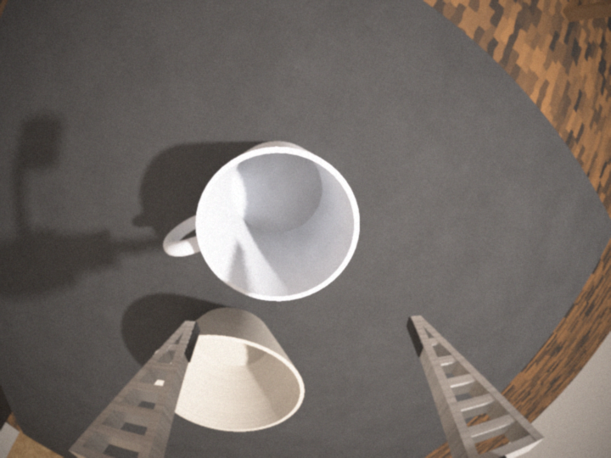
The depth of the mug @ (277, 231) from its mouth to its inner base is 10cm.
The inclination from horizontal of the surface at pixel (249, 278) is 88 deg.
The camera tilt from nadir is 22 deg.
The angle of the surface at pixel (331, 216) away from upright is 2 deg.
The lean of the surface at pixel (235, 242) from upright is 2 deg.
